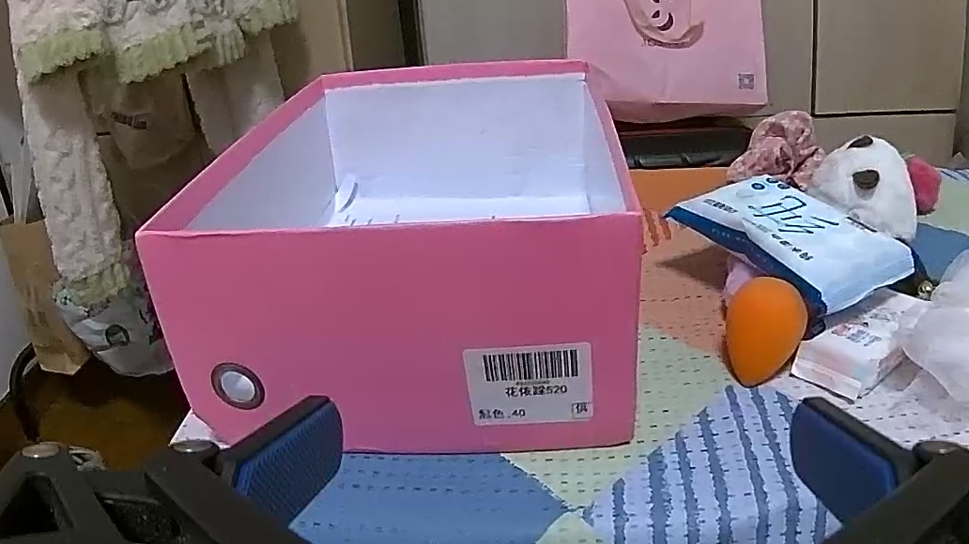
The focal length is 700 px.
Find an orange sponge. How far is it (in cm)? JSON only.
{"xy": [767, 309], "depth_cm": 32.0}
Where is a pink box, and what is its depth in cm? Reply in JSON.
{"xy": [418, 247], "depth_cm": 24.6}
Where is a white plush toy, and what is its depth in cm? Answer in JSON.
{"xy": [867, 178], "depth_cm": 40.0}
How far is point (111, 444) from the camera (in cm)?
119.9
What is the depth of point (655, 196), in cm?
54.9
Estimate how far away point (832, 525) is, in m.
0.25
